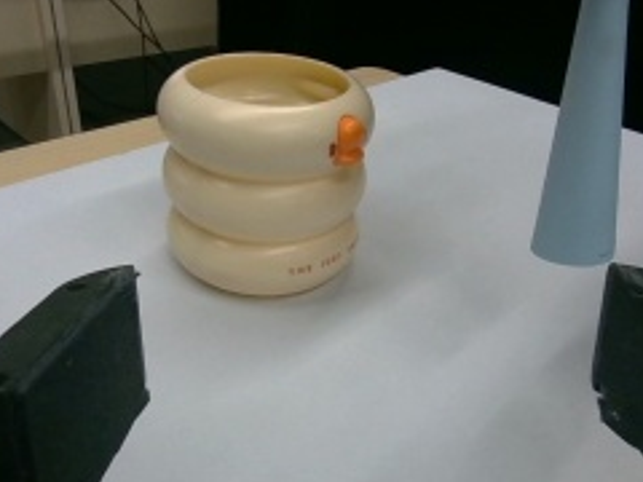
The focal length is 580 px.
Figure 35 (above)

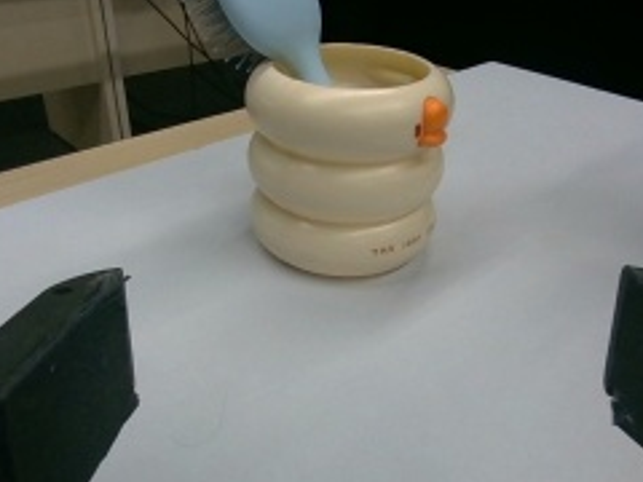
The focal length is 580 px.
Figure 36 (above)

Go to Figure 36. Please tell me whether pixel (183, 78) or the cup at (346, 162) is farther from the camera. pixel (183, 78)
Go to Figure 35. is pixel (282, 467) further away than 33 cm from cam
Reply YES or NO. NO
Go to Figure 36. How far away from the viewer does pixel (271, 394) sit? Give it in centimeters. 24 cm
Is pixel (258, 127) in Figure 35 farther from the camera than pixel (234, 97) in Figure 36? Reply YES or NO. NO
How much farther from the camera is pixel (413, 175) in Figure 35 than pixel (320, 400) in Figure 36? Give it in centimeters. 20 cm
